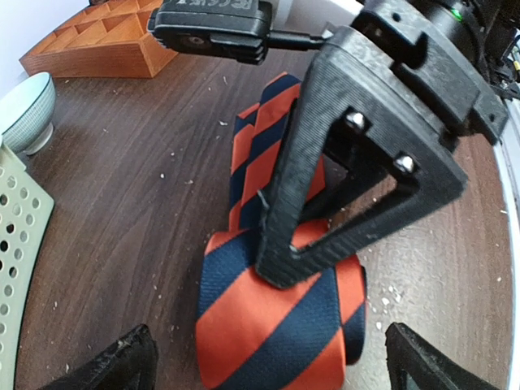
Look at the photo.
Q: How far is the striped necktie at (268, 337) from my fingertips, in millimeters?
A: 3 millimeters
